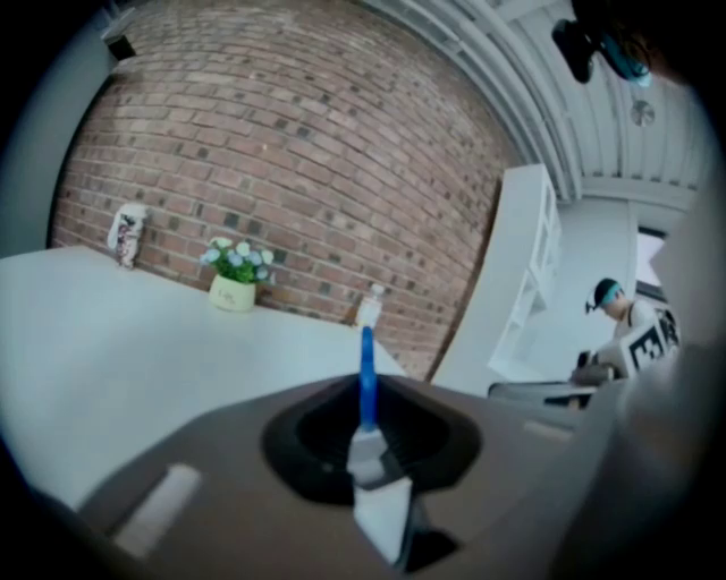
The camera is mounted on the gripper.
- distance camera point (365, 313)
Use a full sentence.
- In this image, the depth of point (365, 313) is roughly 561mm.
- distance camera point (473, 426)
Use a full sentence.
- Point (473, 426) is at a depth of 38mm.
- depth of point (438, 169)
Use a full sentence.
- The camera is separated from point (438, 169) by 635mm.
- Am I right that point (432, 176) is closer to the camera than point (242, 248), or not?
- No
- whats closer to the camera point (301, 351) or point (489, 394)
Use a full sentence.
- Point (301, 351) and point (489, 394) differ in depth, and the closer of them is point (489, 394).
- How much is the distance from point (473, 426) to point (432, 176)? Use a full sentence.
- The Euclidean distance from point (473, 426) to point (432, 176) measures 845mm.
